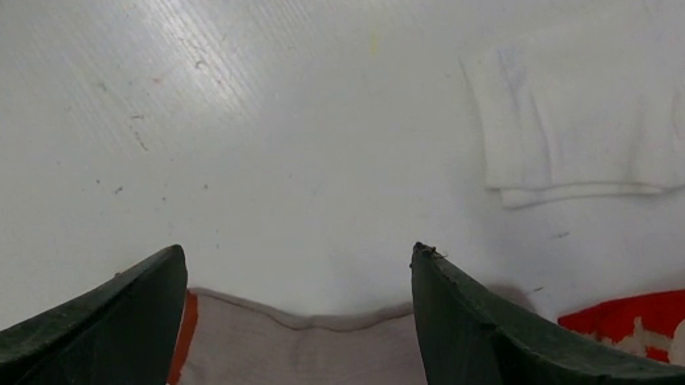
Which side of the plain white sock at (x=604, y=101), right or left, should a spoon go if it must sit between the plain white sock at (x=604, y=101) and the taupe sock at (x=332, y=381) in the picture?
left
Between the claim that the plain white sock at (x=604, y=101) is further left than the taupe sock at (x=332, y=381) and the claim that the taupe sock at (x=332, y=381) is further left than the plain white sock at (x=604, y=101), which is correct, the second claim or the first claim?
the second claim
